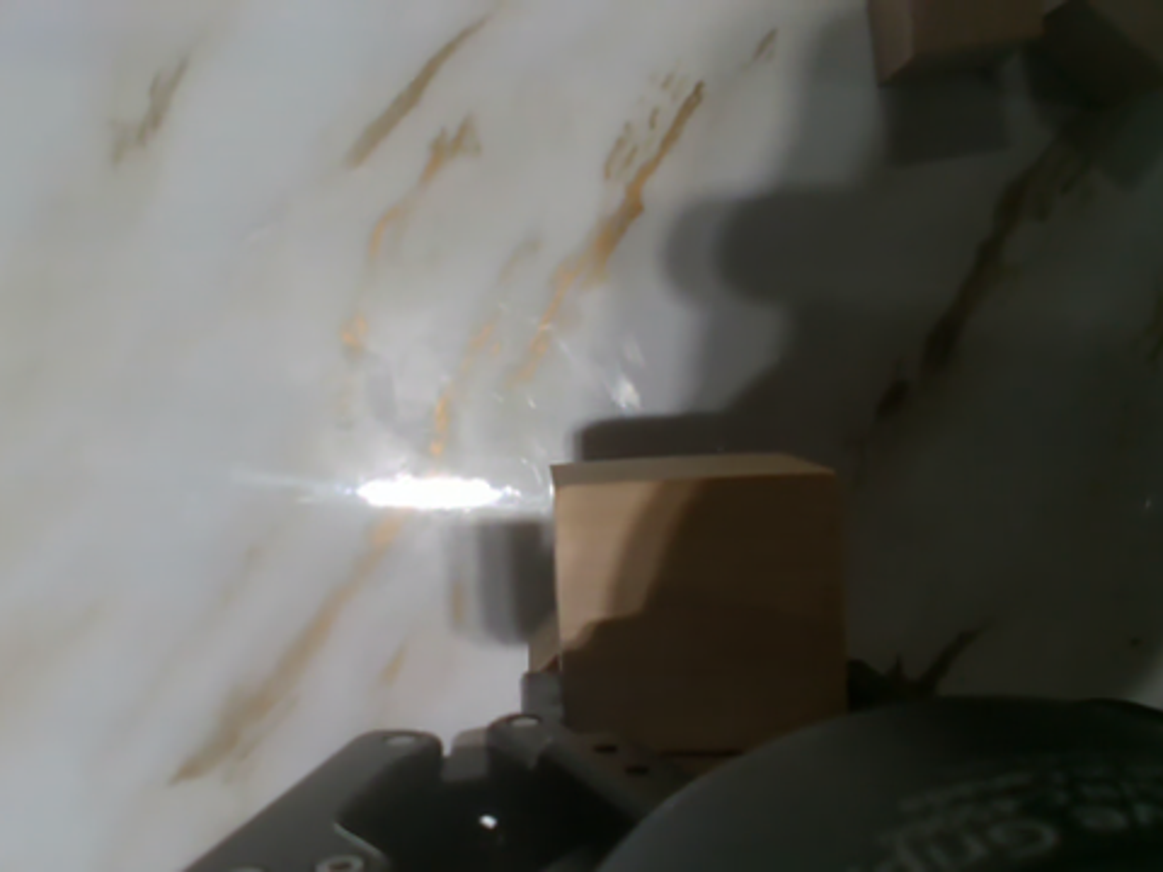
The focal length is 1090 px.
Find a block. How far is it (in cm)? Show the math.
Position in the image: (696, 640)
Edges: (558, 605), (841, 605)
Apparent size = 841 - 558 = 283 px
Real size: about 4.9 cm
Distance from the camera = focal length * real size / apparent size = 1090 * 4.9 / 283 = 18.9 cm
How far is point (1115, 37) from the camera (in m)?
0.249
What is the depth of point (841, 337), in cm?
28.4
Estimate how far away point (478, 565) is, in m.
0.291
